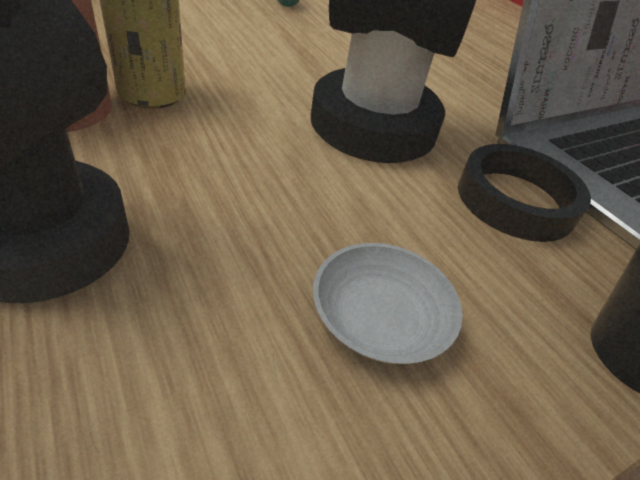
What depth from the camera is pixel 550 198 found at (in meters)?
0.385

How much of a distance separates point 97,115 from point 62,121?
0.579ft

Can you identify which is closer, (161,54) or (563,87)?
(161,54)

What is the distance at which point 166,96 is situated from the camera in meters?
0.396

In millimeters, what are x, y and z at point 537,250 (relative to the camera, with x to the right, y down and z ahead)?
(161, 8, 334)

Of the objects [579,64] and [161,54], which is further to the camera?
[579,64]

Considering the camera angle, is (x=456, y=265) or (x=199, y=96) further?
(x=199, y=96)

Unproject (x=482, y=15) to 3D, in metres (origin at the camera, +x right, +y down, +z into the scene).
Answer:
(0.270, -0.374, 0.750)

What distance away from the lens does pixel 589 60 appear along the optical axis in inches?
17.43

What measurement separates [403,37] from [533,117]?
7.12 inches

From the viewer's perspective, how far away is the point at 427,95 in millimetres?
418

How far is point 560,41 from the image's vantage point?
0.410m

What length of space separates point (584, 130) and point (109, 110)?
0.458 m

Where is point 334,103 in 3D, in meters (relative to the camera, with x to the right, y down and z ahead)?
(0.012, -0.116, 0.382)

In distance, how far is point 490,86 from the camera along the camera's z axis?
541 millimetres

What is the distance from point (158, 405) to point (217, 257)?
3.92 inches

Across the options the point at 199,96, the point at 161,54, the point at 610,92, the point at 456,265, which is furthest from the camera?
the point at 610,92

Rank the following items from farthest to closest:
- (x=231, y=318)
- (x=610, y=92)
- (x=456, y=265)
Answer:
(x=610, y=92) > (x=456, y=265) > (x=231, y=318)

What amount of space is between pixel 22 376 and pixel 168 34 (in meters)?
0.276

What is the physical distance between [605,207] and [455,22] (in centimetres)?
19.3

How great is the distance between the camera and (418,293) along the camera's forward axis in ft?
0.916

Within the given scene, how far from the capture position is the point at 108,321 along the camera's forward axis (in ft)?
0.797

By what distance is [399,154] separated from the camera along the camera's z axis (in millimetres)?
382
